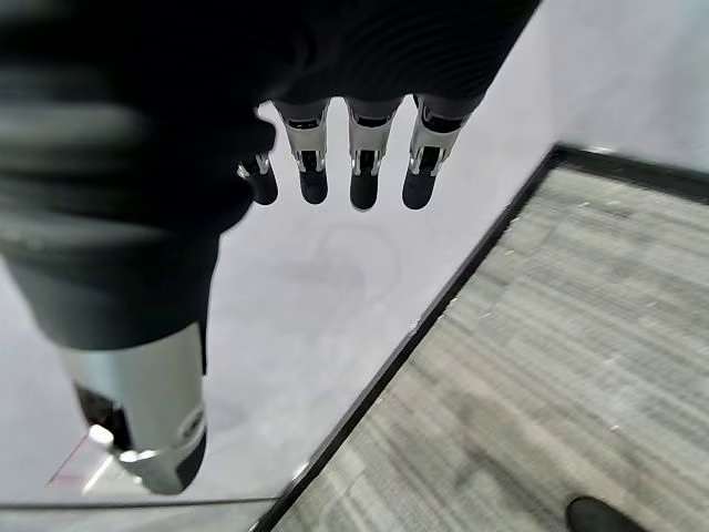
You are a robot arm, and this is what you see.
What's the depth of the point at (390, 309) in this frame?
60.3 cm
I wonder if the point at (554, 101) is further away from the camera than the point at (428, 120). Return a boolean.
true
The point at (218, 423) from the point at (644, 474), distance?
59.3 cm
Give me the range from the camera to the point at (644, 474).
47.6 cm
